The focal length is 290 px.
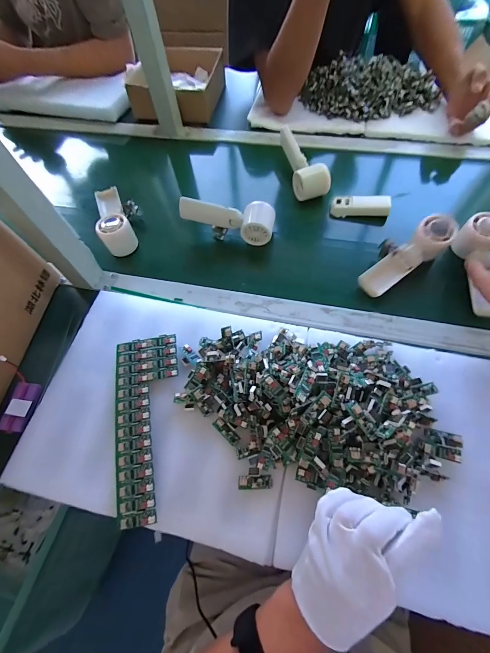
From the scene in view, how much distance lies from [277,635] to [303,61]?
91.2 centimetres

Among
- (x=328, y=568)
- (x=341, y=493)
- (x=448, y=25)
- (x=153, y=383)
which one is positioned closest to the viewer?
(x=328, y=568)

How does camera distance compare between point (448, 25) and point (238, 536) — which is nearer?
point (238, 536)

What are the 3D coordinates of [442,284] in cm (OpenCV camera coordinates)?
(34.5, -7.3, 50.8)

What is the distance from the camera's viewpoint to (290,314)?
18.19 inches

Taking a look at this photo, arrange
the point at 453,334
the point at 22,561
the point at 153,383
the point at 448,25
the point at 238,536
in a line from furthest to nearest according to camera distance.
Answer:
the point at 22,561 → the point at 448,25 → the point at 453,334 → the point at 153,383 → the point at 238,536

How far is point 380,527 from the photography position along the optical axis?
238 mm

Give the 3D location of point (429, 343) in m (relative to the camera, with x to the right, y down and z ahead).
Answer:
(0.270, 0.025, 0.427)

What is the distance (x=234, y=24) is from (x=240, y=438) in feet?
2.803

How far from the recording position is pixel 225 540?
310mm

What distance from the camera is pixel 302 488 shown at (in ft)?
1.078

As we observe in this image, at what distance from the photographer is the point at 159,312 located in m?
0.439

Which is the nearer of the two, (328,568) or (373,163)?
(328,568)

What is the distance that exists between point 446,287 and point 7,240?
0.690 metres

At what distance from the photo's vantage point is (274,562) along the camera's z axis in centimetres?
30.3

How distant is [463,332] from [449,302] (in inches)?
3.61

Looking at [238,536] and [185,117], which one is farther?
[185,117]

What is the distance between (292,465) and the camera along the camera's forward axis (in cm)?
33.8

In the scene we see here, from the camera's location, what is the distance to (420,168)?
73.9cm

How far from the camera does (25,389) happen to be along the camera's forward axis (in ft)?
1.363

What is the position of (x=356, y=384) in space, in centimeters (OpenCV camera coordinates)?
(12.2, 6.3, 32.0)

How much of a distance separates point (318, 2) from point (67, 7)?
65.6 centimetres

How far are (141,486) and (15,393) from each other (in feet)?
0.773
